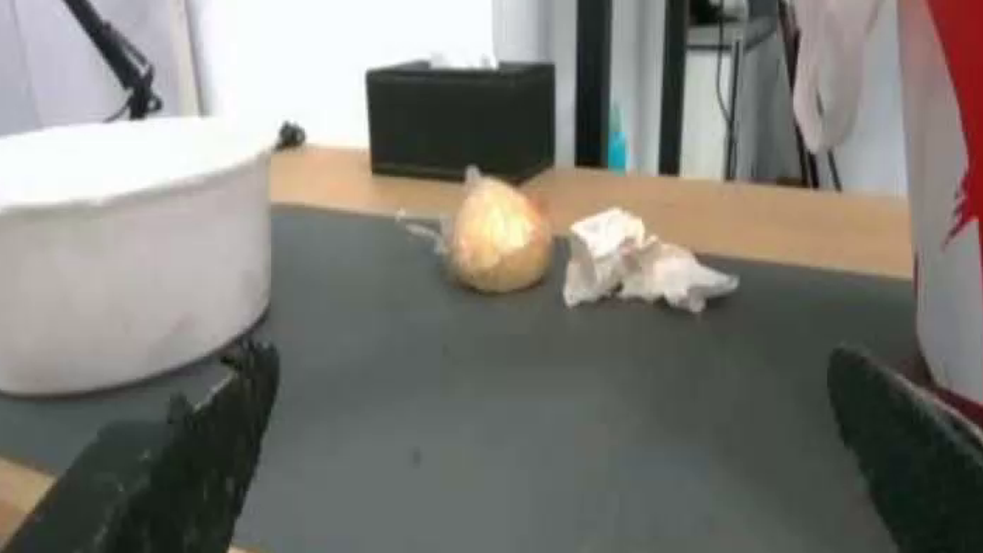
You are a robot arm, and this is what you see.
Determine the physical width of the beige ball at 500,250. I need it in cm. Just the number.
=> 7.6
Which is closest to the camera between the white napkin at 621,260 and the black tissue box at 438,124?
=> white napkin
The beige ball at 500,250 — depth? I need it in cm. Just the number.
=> 49.7
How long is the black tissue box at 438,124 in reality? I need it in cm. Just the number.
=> 22.7
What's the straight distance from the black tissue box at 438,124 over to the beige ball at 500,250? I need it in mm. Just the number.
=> 344
